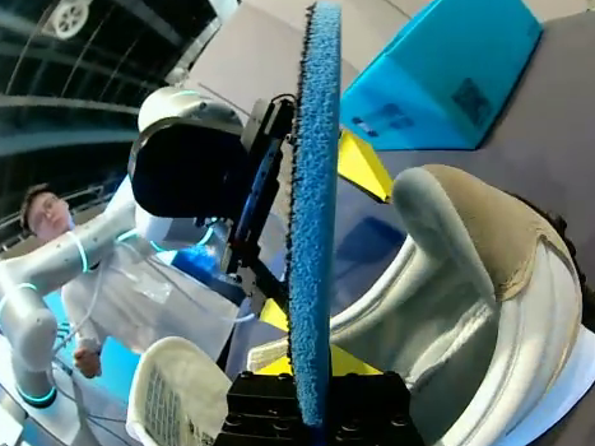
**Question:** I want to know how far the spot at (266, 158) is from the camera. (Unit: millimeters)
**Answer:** 178 millimeters

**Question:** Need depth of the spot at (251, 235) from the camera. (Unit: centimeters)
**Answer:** 20 centimeters

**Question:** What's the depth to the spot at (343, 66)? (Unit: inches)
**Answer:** 59 inches

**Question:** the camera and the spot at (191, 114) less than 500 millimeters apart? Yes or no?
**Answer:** yes

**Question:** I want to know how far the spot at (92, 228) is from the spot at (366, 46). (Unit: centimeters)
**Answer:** 179 centimeters

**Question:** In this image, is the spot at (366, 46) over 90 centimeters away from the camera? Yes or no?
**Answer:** yes

